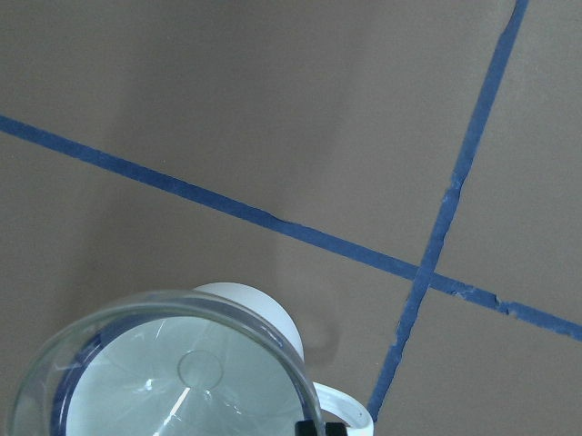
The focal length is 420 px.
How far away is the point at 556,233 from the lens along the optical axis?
26.2 centimetres

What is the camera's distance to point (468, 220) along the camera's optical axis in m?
0.263

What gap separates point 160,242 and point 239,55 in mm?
126

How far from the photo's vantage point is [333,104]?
26.2 centimetres

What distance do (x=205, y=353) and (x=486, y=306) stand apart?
0.174 m

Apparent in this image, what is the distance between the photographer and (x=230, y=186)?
26.4 cm

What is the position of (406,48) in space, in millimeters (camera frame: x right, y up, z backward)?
(71, 106, -261)

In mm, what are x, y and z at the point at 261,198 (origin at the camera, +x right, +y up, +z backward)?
(-19, 14, -264)

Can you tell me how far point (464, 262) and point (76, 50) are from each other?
27.6 cm

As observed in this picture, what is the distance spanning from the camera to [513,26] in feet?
0.852

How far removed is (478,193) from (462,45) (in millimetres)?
91

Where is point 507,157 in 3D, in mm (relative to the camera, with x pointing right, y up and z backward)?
(134, 39, -261)

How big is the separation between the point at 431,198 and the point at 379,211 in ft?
0.108

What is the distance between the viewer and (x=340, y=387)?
10.47 inches

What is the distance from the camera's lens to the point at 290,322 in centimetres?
26.3

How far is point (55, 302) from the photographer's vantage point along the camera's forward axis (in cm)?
26.8

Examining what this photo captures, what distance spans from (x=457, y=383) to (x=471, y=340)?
1.14 inches

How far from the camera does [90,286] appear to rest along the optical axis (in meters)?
0.267
